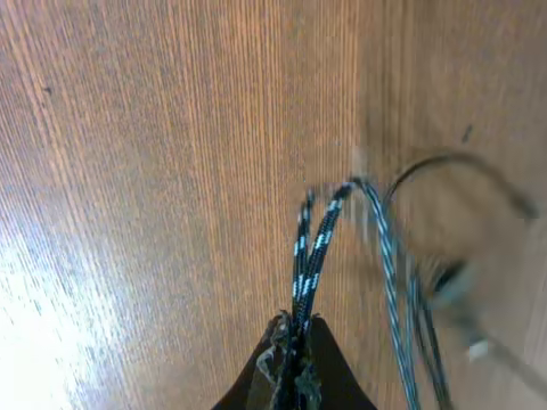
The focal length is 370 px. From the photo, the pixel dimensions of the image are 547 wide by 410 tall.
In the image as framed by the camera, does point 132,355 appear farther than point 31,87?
Yes

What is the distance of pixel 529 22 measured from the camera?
21.2 centimetres

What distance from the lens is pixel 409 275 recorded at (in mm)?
264

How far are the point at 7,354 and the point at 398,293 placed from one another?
9.86 inches

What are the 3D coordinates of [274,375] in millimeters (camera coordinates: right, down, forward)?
(0, 30, 65)

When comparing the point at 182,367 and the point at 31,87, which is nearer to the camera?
the point at 31,87

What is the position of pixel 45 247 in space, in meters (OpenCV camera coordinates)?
(-0.121, 0.023, 0.208)

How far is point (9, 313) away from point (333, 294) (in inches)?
7.57

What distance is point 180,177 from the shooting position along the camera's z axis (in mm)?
207

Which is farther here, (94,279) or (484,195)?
(484,195)

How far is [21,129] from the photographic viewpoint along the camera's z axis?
7.29 inches

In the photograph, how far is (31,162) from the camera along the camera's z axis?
19.1 cm

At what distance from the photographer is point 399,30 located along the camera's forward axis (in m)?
0.20

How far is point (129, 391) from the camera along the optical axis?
252 mm

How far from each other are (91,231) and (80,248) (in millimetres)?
12

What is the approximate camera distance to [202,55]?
0.615ft

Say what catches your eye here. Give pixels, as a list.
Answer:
- thin black cable [441,160]

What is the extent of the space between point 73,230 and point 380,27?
199 millimetres
